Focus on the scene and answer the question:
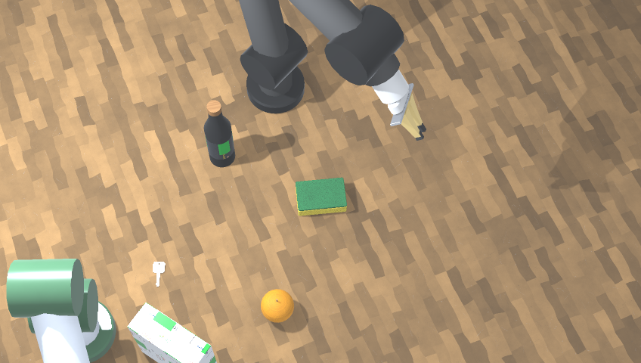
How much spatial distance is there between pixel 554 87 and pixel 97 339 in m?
1.216

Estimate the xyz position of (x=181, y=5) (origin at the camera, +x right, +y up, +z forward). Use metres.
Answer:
(-0.351, 0.442, 2.361)

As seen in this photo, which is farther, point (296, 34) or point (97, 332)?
point (296, 34)

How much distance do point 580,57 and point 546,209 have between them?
1.411 ft

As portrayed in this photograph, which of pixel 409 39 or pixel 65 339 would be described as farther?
pixel 409 39

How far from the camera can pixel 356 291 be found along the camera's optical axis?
2.047 m

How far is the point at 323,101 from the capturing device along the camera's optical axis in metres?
2.249

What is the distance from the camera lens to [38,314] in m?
1.679

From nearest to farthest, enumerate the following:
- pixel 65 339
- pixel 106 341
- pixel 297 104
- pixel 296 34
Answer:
pixel 65 339
pixel 106 341
pixel 296 34
pixel 297 104

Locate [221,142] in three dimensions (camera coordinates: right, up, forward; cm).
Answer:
(-21.7, 8.6, 206.1)

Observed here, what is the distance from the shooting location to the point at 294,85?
2227 mm

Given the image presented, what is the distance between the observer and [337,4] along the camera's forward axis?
5.775 ft

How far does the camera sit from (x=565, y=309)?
2.037m

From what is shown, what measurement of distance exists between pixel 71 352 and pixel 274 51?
77.5 centimetres

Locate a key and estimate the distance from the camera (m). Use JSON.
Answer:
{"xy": [158, 270], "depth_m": 2.057}

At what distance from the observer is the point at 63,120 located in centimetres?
221.6

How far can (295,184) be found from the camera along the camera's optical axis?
2117 millimetres

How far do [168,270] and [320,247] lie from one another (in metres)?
0.338
